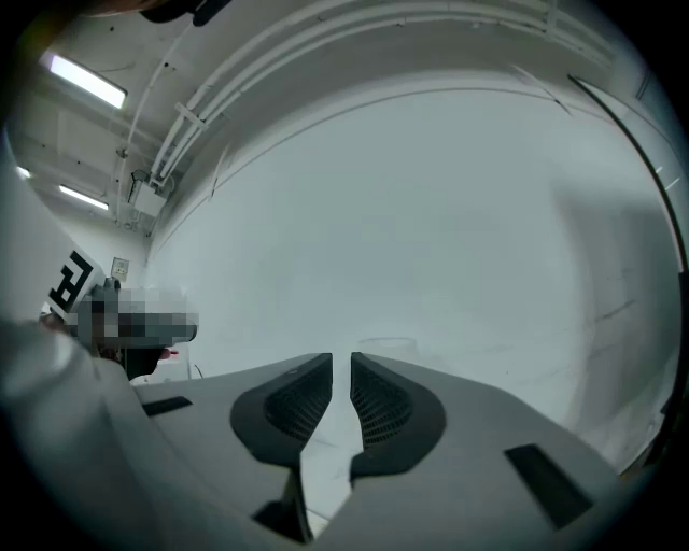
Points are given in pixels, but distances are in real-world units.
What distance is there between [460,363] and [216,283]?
104.7 centimetres

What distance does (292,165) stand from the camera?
699 millimetres

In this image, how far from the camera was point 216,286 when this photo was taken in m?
0.72

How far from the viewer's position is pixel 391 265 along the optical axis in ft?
1.41

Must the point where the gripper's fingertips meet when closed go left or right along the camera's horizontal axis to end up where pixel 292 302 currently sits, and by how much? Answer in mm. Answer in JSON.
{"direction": "left", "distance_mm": 164}

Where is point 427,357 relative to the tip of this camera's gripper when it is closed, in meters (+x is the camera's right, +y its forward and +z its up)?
(0.213, 0.238, -0.159)

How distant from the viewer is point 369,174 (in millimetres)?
520

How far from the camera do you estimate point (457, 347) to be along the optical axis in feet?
1.07

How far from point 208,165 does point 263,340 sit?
2.32 meters

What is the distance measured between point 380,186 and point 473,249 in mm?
338

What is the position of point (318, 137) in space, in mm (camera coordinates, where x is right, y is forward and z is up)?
(-130, 688, 686)

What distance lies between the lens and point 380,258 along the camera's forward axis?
445 millimetres

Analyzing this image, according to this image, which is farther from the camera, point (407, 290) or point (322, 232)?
point (322, 232)

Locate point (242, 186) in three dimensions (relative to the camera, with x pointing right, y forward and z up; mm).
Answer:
(-630, 854, 529)

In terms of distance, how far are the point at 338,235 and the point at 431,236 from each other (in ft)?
0.91

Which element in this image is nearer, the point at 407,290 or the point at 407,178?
the point at 407,290

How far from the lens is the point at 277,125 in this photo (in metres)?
0.98

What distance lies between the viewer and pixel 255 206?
733 mm

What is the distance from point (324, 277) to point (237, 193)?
0.88 meters

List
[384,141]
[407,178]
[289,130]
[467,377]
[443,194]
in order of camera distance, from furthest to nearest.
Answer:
[289,130], [384,141], [407,178], [443,194], [467,377]

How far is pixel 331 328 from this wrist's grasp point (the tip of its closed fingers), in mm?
366

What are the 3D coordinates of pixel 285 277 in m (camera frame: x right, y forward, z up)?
(-0.204, 0.556, -0.021)

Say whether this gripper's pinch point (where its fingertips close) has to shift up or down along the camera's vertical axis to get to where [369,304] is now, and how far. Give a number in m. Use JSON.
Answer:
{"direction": "down", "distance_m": 0.036}

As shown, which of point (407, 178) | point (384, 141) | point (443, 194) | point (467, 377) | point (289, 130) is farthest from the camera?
point (289, 130)

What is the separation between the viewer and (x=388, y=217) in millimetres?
461

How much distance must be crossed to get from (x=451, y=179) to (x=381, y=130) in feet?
1.25

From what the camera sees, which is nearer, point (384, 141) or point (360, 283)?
point (360, 283)
